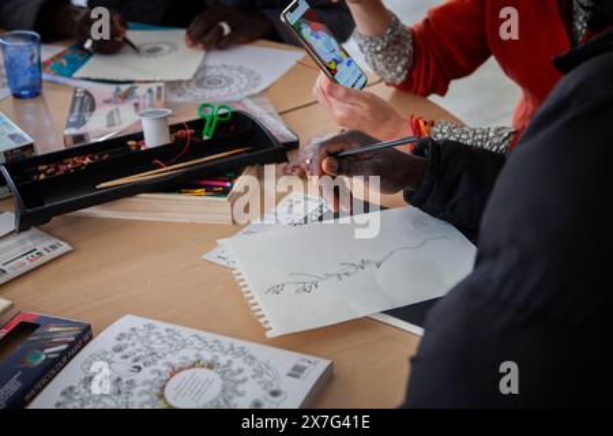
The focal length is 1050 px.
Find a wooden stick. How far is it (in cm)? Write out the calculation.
Pixel: (165, 170)
Edge pixels: (96, 187), (249, 147)
Span in pixels = sqrt((249 - 96)^2 + (187 - 147)^2) = 158 px
Physical span: about 19.6 cm
Distance = focal length * physical span / span in pixels = 1050 * 19.6 / 158 = 130.3 cm
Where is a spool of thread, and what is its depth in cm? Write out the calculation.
Pixel: (155, 127)
Edge pixels: (155, 109), (157, 146)
Span in pixels = sqrt((157 - 155)^2 + (146 - 109)^2) = 37 px
Physical span: about 4.8 cm
Distance = focal length * physical span / span in pixels = 1050 * 4.8 / 37 = 136.2 cm
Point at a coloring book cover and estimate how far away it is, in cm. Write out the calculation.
Pixel: (180, 372)
Edge pixels: (63, 372), (330, 372)
Span in pixels = 330 - 63 = 267 px
Physical span: about 26.4 cm
Distance = focal length * physical span / span in pixels = 1050 * 26.4 / 267 = 103.8 cm
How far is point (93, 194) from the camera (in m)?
1.261
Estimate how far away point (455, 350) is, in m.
0.890
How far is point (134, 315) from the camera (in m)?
1.121
